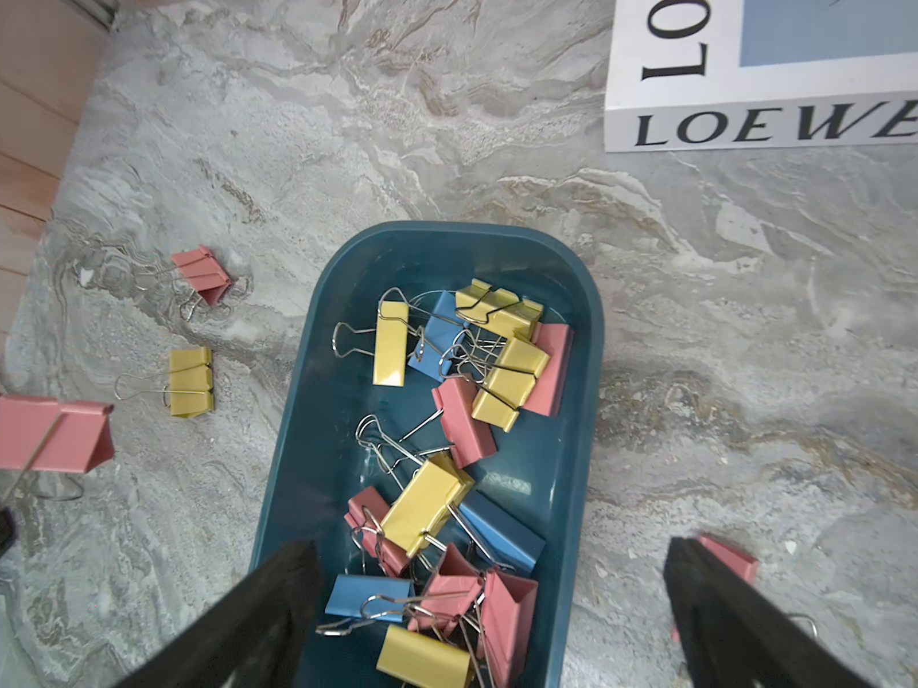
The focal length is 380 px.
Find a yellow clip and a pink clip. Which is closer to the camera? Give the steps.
Yellow clip: at (438, 488), depth ≈ 22.2 cm
Pink clip: at (78, 448), depth ≈ 15.8 cm
Compare the depths: 15.8 < 22.2
Closer to the camera: pink clip
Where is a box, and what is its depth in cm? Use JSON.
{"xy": [725, 73], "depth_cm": 20.3}
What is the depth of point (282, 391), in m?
0.301
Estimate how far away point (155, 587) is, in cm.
30.3
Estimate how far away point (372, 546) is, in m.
0.243
